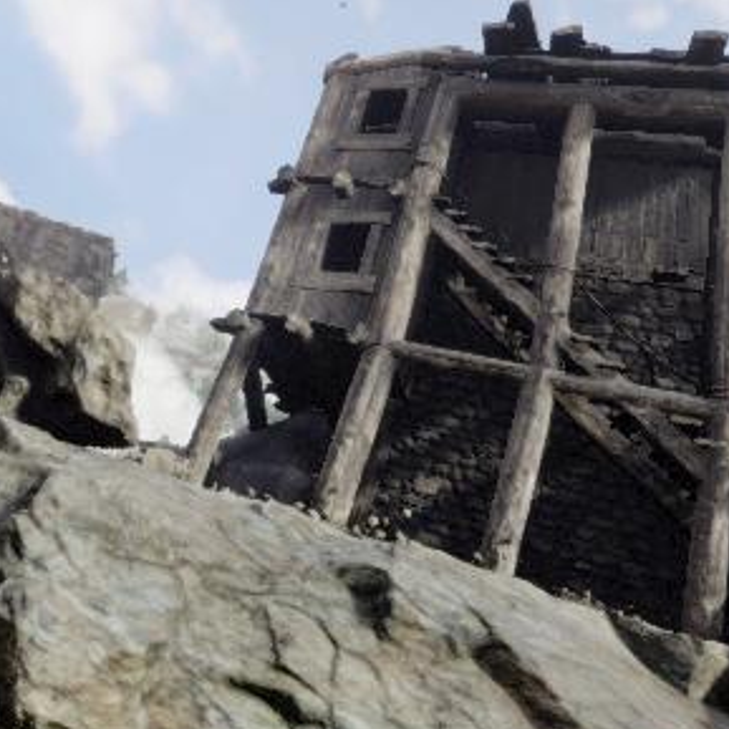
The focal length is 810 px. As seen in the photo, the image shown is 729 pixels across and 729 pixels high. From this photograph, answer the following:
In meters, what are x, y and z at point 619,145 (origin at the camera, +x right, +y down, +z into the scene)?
(4.57, -4.11, 15.70)

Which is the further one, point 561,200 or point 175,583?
point 561,200

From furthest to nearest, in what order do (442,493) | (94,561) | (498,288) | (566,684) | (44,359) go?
(442,493), (498,288), (44,359), (566,684), (94,561)

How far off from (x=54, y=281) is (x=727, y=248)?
9.35 meters

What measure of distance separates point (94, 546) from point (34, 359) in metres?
3.58

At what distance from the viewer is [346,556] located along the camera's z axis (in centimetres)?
791

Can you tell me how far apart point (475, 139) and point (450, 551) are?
7.92m

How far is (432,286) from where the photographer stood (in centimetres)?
1532

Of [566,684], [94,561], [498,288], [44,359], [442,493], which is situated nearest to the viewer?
[94,561]

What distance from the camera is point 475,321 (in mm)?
14914

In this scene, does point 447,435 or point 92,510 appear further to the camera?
point 447,435

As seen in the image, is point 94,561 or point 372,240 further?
point 372,240

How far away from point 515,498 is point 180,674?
6.37 meters

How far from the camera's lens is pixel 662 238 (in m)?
15.0

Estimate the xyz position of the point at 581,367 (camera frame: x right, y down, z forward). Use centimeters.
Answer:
(294, -1, 1205)

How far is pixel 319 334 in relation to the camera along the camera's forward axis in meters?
13.3

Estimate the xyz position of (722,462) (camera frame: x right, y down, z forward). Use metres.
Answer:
(4.39, 1.19, 11.21)

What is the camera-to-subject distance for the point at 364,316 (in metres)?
13.1

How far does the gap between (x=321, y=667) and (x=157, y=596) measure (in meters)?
1.37

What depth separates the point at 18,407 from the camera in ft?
28.8

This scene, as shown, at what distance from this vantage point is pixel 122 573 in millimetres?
6158

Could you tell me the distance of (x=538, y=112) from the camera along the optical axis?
14004mm

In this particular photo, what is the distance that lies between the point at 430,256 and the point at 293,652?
9.24 meters
